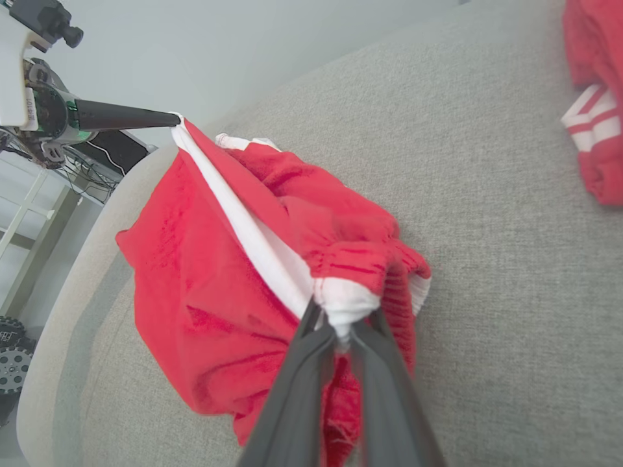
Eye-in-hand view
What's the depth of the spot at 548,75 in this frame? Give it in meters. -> Close to 0.158 meters.
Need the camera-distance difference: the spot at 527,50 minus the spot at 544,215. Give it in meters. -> About 0.052 meters further away.
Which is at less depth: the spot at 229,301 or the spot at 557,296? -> Going with the spot at 557,296.
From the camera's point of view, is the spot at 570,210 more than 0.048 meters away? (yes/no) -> Yes
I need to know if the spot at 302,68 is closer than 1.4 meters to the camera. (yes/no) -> Yes
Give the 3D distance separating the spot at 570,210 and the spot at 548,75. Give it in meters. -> 0.084 meters or so.
